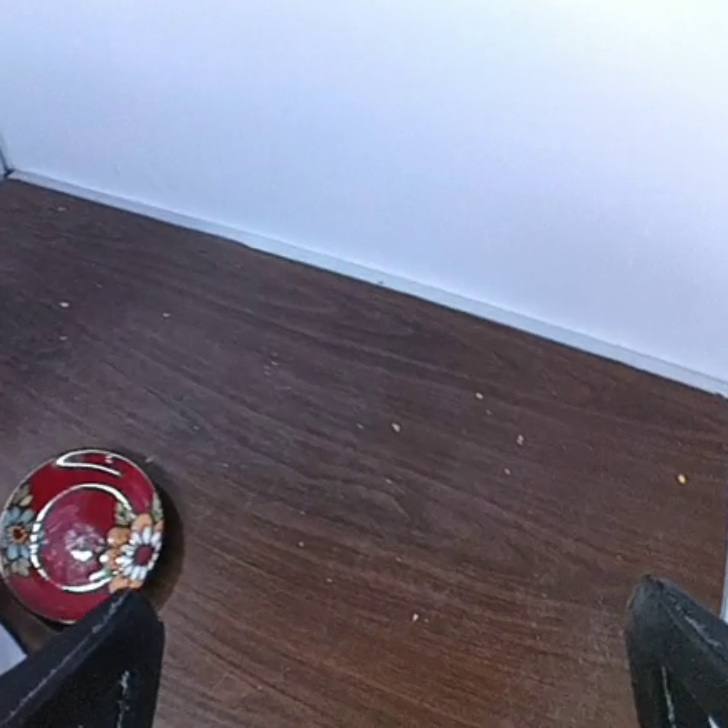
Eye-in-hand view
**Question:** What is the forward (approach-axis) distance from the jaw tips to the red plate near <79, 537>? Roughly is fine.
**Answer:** Approx. 0.23 m

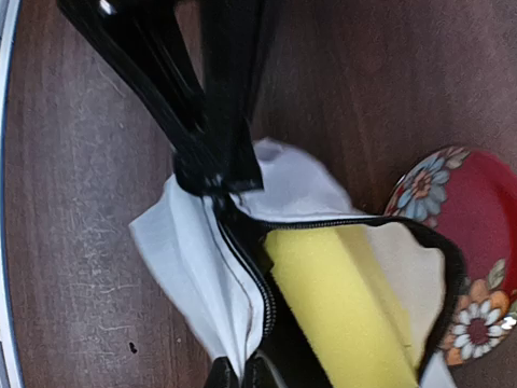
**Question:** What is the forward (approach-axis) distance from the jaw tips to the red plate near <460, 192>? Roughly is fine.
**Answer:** Approx. 0.14 m

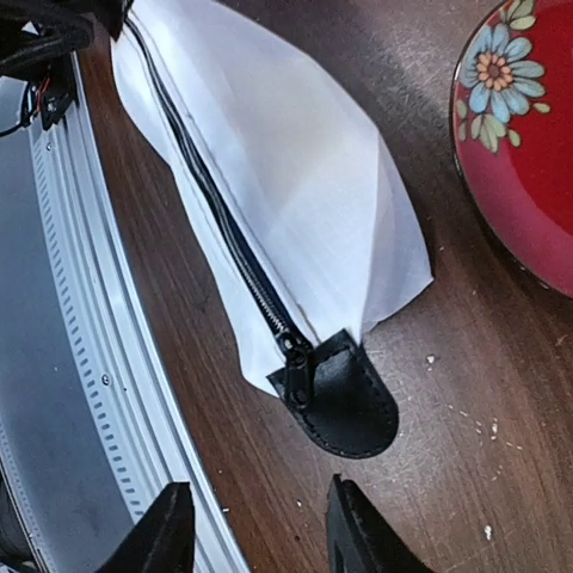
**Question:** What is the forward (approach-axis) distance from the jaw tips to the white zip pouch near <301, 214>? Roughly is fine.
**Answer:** Approx. 0.06 m

